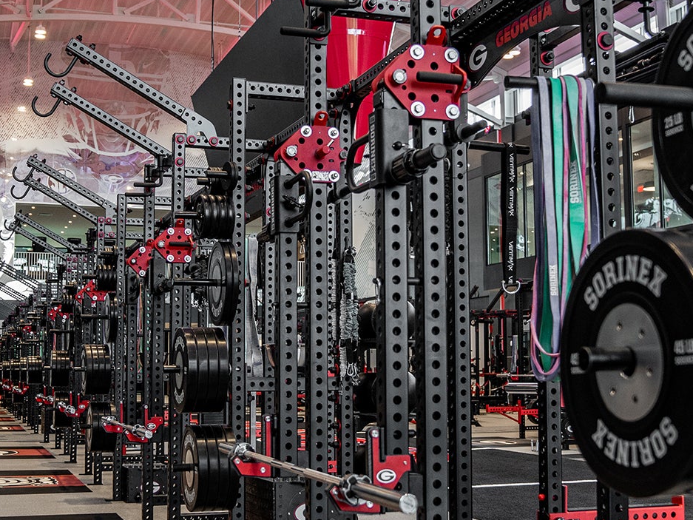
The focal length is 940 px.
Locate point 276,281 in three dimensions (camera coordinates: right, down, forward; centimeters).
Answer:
(-31, 9, 409)

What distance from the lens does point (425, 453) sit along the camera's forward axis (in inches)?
98.9

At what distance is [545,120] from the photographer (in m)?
2.55

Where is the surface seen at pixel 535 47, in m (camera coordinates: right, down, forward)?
(0.78, -0.88, 3.96)

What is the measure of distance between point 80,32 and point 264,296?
18.2 meters

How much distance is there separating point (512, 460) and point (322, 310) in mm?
7012

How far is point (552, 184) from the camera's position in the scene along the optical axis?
2.53m

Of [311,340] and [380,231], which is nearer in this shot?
[380,231]

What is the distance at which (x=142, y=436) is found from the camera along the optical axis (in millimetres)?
5678

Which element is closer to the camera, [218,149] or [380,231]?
[380,231]

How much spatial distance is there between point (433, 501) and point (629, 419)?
3.26 feet

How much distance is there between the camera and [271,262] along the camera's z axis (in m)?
4.27

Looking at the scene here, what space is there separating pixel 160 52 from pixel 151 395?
17657 millimetres

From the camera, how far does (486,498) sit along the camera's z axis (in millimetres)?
7021

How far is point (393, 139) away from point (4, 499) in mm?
5434

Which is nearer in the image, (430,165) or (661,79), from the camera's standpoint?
(661,79)

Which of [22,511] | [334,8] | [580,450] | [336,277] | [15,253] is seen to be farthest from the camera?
[15,253]

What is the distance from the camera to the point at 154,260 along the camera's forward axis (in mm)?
5925

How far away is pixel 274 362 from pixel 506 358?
10.4 m

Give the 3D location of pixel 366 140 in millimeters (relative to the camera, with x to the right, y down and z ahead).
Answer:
(70, -429, 3395)

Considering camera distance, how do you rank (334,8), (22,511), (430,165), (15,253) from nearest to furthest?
(430,165), (334,8), (22,511), (15,253)

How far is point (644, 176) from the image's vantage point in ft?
59.2

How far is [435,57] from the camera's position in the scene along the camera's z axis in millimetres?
2825
